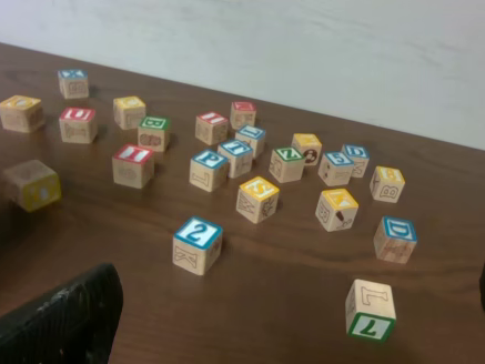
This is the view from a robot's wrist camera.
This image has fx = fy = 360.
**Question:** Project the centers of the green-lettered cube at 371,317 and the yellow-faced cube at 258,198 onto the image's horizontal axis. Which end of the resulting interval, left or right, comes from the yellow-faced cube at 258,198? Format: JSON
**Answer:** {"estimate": "left"}

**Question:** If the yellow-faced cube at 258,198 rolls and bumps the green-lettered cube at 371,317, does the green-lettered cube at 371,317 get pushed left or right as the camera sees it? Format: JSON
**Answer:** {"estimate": "right"}

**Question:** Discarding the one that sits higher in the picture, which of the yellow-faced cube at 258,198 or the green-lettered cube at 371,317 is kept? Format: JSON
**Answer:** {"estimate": "the green-lettered cube"}

